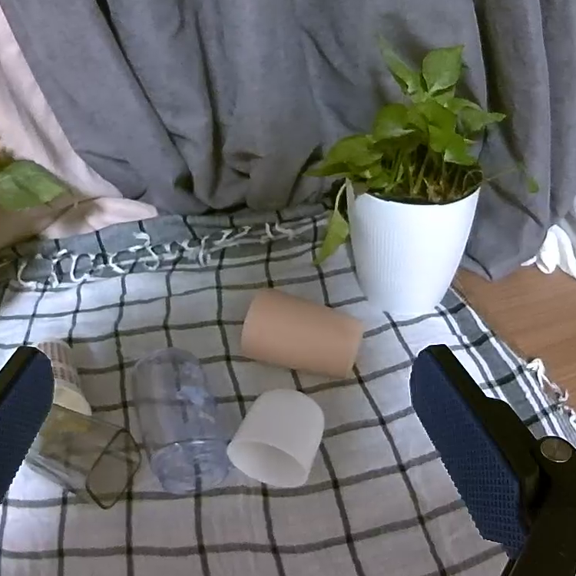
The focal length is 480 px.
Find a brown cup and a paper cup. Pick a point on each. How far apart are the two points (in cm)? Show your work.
Brown cup: at (298, 334), depth ≈ 42.4 cm
Paper cup: at (276, 441), depth ≈ 32.2 cm
Offset across the image ≈ 6.5 cm
Depth offset = 42.4 - 32.2 = 10.2 cm
Straight-line distance = √(offset across the image² + depth offset²) = √(6.5² + 10.2²) = 12.1 cm
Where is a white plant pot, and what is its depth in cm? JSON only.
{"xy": [408, 247], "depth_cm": 42.8}
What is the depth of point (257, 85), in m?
0.477
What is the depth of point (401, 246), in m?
0.431
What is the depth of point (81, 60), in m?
0.476
